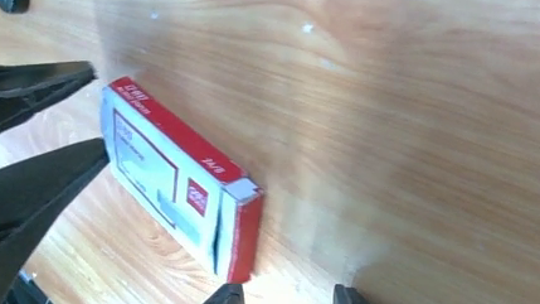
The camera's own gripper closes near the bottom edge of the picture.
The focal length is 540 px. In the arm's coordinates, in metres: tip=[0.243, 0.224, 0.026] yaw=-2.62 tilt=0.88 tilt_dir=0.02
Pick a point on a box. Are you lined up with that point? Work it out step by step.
Box: at (174, 177)
Where the gripper would land if lowered straight down: (313, 273)
Offset right in the picture ≈ -0.051 m
Offset up in the picture ≈ 0.019 m
Picture right, in the arm's axes = (cos(yaw), sin(yaw)) = (cos(-2.62), sin(-2.62)) = (-0.867, -0.498)
Picture up, in the arm's axes = (-sin(yaw), cos(yaw)) = (0.498, -0.867)
Move = offset right × picture right + offset up × picture up = -0.051 × (-0.867, -0.498) + 0.019 × (0.498, -0.867) = (0.054, 0.009) m
Target = tip + move = (0.243, 0.224) + (0.054, 0.009) = (0.297, 0.233) m
Distance to move = √(0.054² + 0.009²) = 0.055 m
Lined up (within 0.02 m)? 0.055 ≥ 0.02, so no
